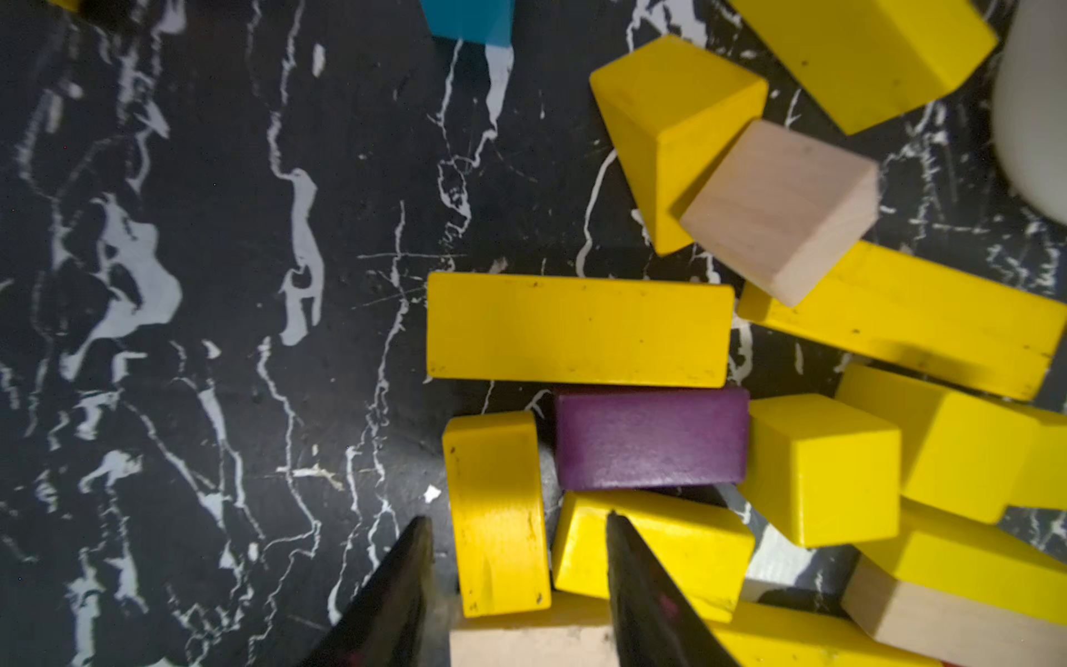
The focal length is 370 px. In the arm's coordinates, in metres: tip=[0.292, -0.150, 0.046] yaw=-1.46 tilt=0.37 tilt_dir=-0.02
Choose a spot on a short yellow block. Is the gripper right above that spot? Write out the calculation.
Short yellow block: pixel (497, 507)
Spot straight below the gripper: (519, 492)
Gap right in the image ≈ -0.007 m
Gap up in the image ≈ -0.004 m
Image right, in the arm's axes = (cos(yaw), sin(yaw)) = (cos(-1.46), sin(-1.46)) = (0.111, -0.994)
Image up, in the arm's axes = (-sin(yaw), cos(yaw)) = (0.994, 0.111)
Move = gap right × image right + gap up × image up = -0.007 × (0.111, -0.994) + (-0.004) × (0.994, 0.111) = (-0.005, 0.007) m
Target = tip + move = (0.292, -0.150) + (-0.005, 0.007) = (0.287, -0.143) m
Distance to move = √((-0.005)² + 0.007²) = 0.009 m
Lined up (within 0.02 m)? 0.009 < 0.02, so yes
